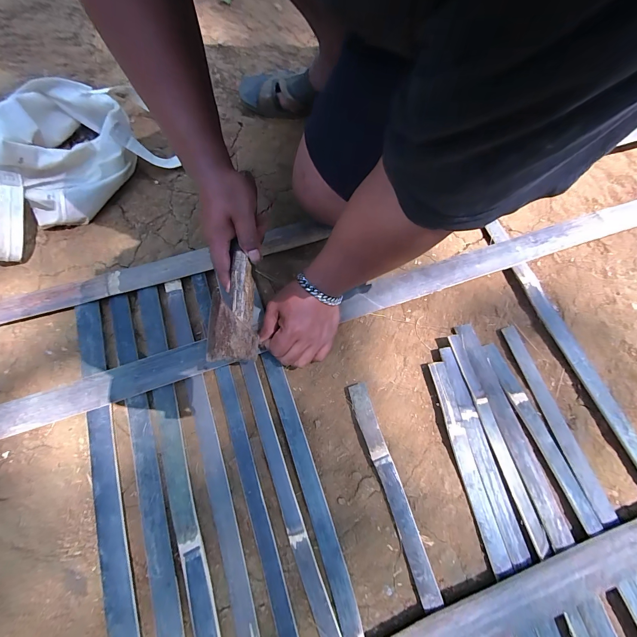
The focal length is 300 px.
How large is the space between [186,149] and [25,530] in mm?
499

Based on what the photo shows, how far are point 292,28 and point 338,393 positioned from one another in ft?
2.698

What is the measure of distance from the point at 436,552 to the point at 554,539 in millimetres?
146

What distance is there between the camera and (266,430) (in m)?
0.419

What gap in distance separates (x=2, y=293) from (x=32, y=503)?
314mm

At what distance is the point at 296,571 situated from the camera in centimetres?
37.1

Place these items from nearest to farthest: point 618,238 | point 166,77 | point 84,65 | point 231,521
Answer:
point 166,77 → point 231,521 → point 618,238 → point 84,65

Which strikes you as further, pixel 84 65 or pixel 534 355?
pixel 84 65

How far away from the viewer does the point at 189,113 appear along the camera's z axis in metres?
0.329

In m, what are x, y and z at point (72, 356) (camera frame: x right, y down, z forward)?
(-0.365, 0.056, 0.452)

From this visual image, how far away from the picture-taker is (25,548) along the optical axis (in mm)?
369

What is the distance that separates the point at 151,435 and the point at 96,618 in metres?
0.202

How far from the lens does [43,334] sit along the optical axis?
46.0 cm

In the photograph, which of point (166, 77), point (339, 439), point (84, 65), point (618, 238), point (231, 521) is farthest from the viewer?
point (84, 65)

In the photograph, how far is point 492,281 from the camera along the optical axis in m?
0.516

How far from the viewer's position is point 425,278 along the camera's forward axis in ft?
1.578

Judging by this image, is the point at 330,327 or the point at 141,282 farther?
the point at 141,282

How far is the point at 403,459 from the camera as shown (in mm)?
423

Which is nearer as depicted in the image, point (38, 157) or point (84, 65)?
point (38, 157)

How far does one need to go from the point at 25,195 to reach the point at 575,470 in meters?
0.901

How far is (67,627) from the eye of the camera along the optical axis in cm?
34.9

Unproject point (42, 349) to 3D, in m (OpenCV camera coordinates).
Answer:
(-0.411, 0.046, 0.454)

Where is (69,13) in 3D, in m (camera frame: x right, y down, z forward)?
(-0.581, -0.712, 0.712)
